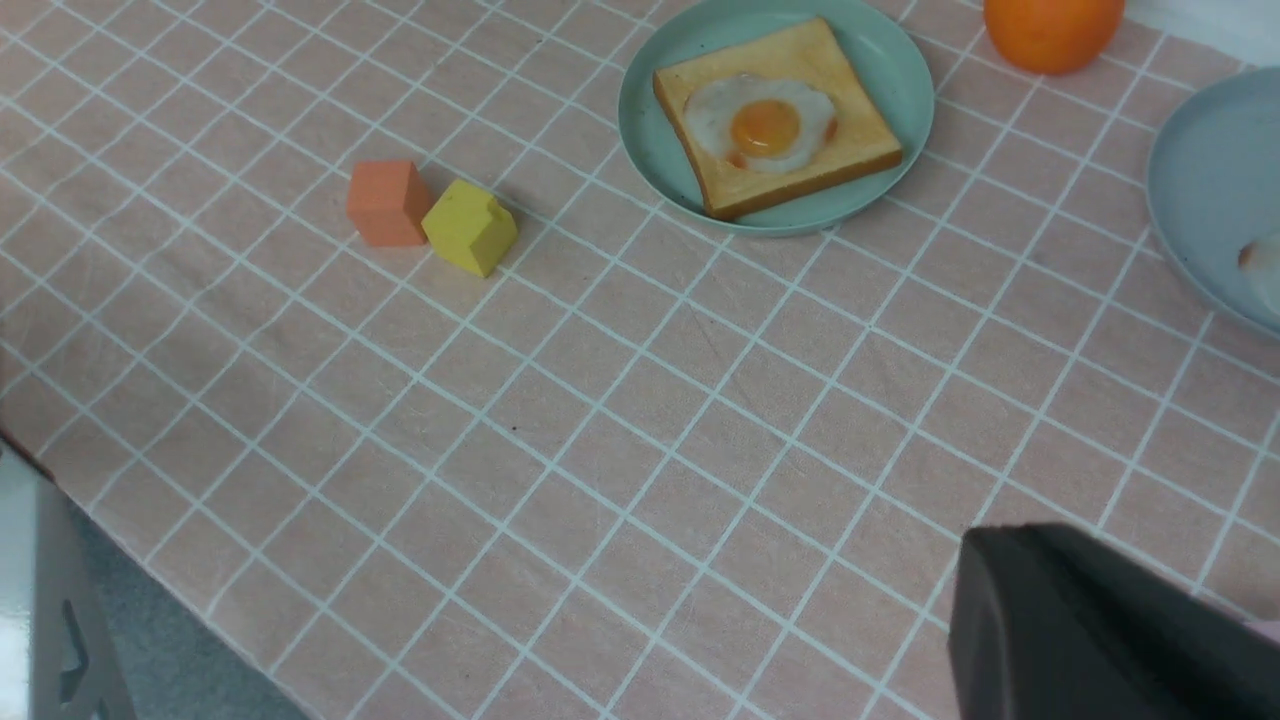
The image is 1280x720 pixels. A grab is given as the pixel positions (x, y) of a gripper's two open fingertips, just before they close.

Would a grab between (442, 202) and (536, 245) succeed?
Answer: Yes

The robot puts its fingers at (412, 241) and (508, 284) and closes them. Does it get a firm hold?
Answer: No

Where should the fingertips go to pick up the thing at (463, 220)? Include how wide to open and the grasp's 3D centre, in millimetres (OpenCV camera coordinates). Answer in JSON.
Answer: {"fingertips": [[443, 282], [508, 201]], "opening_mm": 65, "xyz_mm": [-108, -80, 534]}

